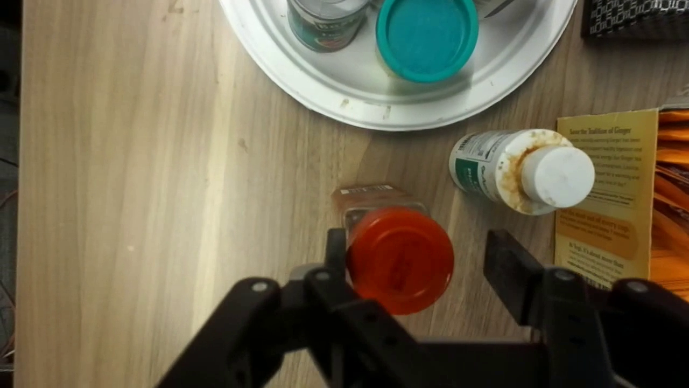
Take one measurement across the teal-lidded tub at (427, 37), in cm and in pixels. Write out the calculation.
Actual span ≈ 5.0 cm
Edges: (376, 41), (476, 41)
Span in pixels = 476 - 376 = 100 px
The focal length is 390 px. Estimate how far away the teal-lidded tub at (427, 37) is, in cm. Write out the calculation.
Distance = focal length × actual span / span in pixels = 390 × 5.0 / 100 = 19.5 cm
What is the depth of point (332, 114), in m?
0.234
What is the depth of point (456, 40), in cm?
19.9
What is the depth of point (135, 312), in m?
0.268
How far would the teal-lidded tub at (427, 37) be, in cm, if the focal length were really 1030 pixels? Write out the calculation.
Distance = focal length × actual span / span in pixels = 1030 × 5.0 / 100 = 51.5 cm
